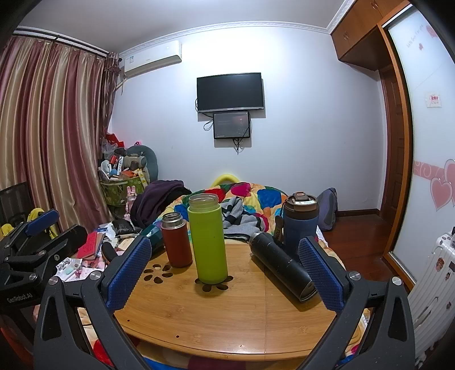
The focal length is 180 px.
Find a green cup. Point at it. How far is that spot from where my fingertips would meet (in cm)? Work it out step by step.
Where the fingertips would meet: at (225, 238), depth ~ 12.9 cm
Green cup: at (208, 238), depth ~ 30.4 cm
Ahead = object depth - fingertip depth = 30.4 - 12.9 = 17.5 cm
Right of the fingertips ~ -2.9 cm
Down from the fingertips ~ 5.0 cm
Total distance = sqrt(ahead**2 + right**2 + down**2) = sqrt(17.5**2 + (-2.9)**2 + 5.0**2) = 18.4 cm
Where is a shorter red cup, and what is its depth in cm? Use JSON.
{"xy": [176, 240], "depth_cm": 36.7}
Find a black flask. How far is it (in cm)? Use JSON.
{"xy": [281, 267], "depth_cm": 29.3}
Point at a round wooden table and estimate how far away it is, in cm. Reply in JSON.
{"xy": [227, 313], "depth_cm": 24.8}
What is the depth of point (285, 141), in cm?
185.6
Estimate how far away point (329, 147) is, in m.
1.777
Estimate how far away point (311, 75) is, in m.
1.581
